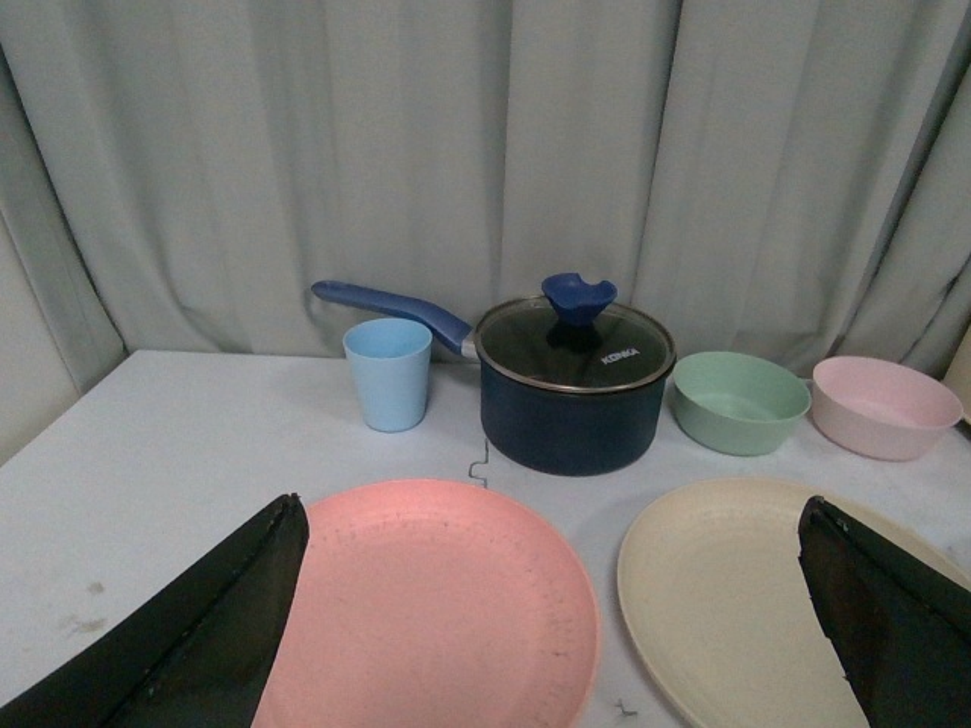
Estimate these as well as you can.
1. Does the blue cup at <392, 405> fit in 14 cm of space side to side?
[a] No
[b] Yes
b
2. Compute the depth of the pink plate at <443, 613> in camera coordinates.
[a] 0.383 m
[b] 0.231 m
a
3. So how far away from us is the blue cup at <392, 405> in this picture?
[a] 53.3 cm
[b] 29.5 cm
a
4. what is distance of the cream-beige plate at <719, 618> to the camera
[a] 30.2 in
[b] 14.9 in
b
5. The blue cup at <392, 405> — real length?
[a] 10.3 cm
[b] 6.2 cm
a
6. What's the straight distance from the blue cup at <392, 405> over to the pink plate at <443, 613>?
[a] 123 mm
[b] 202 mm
b
